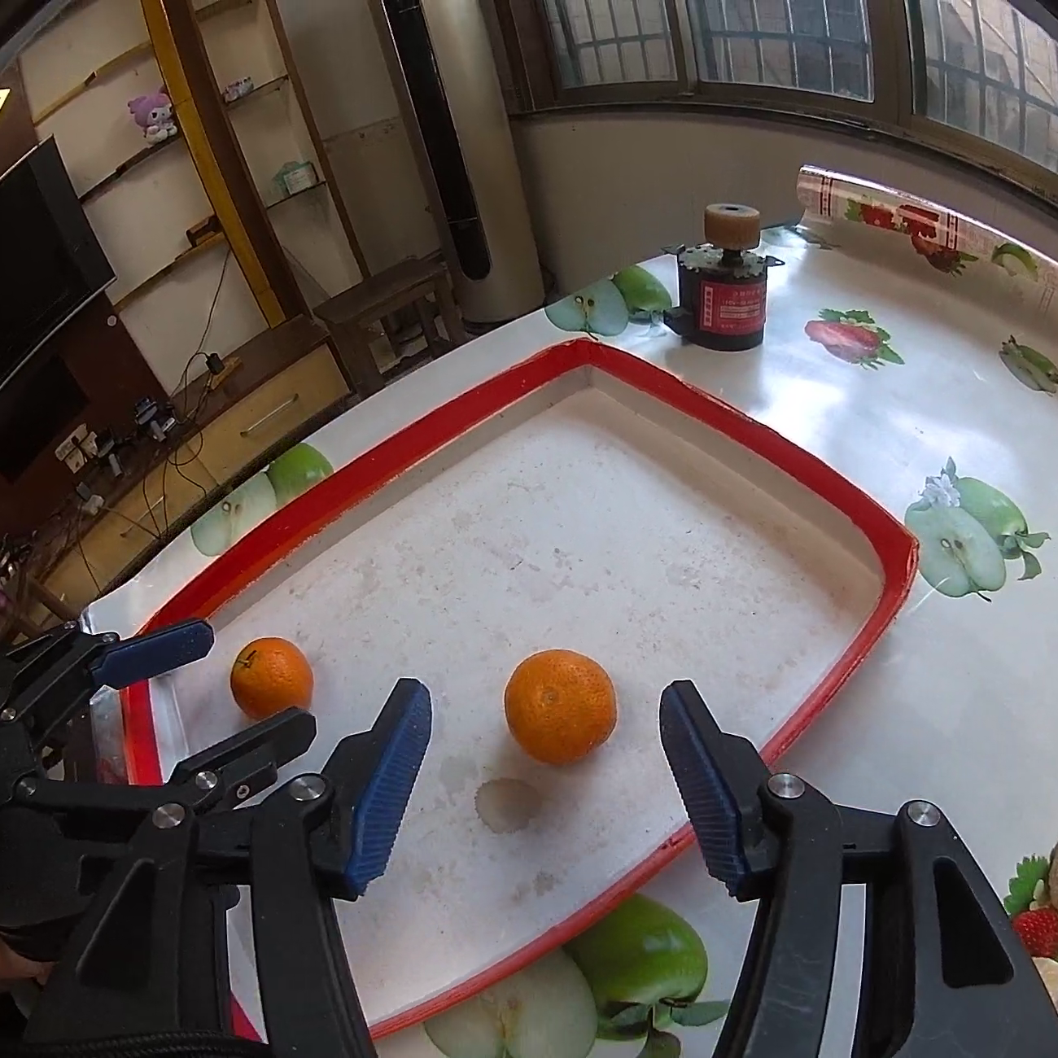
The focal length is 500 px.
Could you tell me whether the orange at column 558, row 699 would fit into a gap 0.7 inches wide?
A) Yes B) No
B)
What's the z-distance of the orange at column 558, row 699 from the camera?
A) 5.5 inches B) 8.3 inches C) 12.5 inches
A)
